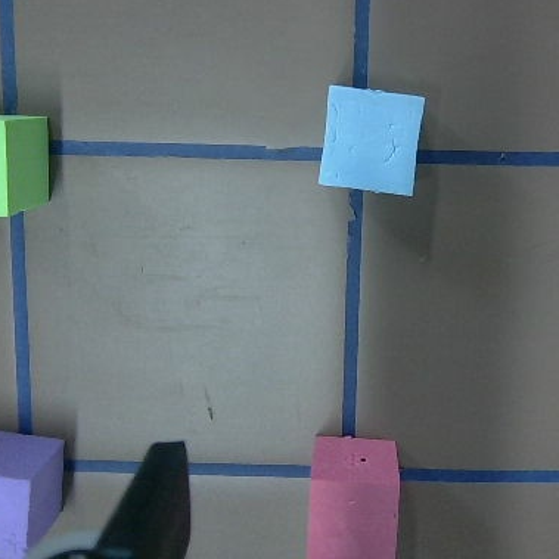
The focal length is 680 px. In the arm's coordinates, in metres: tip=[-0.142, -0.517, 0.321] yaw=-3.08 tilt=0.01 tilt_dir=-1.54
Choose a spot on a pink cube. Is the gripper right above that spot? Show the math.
Pink cube: at (354, 494)
Spot straight below the gripper: (359, 240)
Error right in the picture ≈ -0.008 m
Error up in the picture ≈ -0.160 m
Picture right, in the arm's axes = (cos(yaw), sin(yaw)) = (cos(-3.08), sin(-3.08)) = (-0.998, -0.062)
Picture up, in the arm's axes = (-sin(yaw), cos(yaw)) = (0.062, -0.998)
Move = error right * picture right + error up * picture up = -0.008 * (-0.998, -0.062) + (-0.160) * (0.062, -0.998) = (-0.002, 0.160) m
Target = tip + move = (-0.142, -0.517) + (-0.002, 0.160) = (-0.144, -0.357) m
Length of the move = sqrt((-0.002)^2 + 0.160^2) = 0.160 m
Lined up (within 0.02 m)? 0.160 >= 0.02, so no
